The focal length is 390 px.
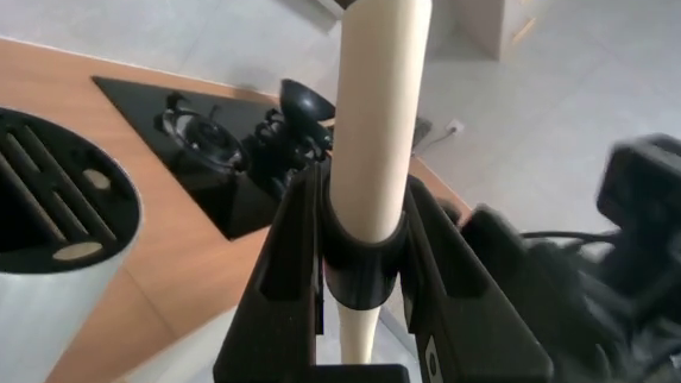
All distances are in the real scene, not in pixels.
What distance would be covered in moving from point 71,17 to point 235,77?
525 millimetres

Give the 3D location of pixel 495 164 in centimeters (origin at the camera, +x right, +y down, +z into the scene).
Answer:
(87.5, -15.2, 222.3)

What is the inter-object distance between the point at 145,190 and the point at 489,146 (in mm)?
2012

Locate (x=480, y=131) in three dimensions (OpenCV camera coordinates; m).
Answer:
(0.794, -0.341, 2.229)

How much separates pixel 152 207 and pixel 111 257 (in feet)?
1.270

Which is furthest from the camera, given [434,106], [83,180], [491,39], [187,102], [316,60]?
[434,106]

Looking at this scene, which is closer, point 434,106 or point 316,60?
point 316,60

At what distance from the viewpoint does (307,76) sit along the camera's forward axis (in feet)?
4.893

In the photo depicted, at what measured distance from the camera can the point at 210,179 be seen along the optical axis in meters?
0.749

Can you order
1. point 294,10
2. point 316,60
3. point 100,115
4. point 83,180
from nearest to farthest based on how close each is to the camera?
point 83,180 < point 100,115 < point 294,10 < point 316,60

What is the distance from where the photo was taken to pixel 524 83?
212.7 centimetres

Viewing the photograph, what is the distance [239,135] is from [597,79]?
6.357ft

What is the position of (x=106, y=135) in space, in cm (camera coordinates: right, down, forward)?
(-39.0, -9.4, 62.9)

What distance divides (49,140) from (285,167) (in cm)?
75.5

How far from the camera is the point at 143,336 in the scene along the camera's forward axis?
418 millimetres

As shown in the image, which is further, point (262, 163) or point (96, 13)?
point (262, 163)

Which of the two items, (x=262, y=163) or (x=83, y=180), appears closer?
(x=83, y=180)

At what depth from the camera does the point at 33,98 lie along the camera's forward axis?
22.52 inches

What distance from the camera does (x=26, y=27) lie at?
2.184ft

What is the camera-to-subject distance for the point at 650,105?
1962 millimetres

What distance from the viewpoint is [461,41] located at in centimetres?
219.3

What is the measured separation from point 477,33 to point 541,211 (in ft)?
3.339

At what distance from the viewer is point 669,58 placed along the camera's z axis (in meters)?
1.881
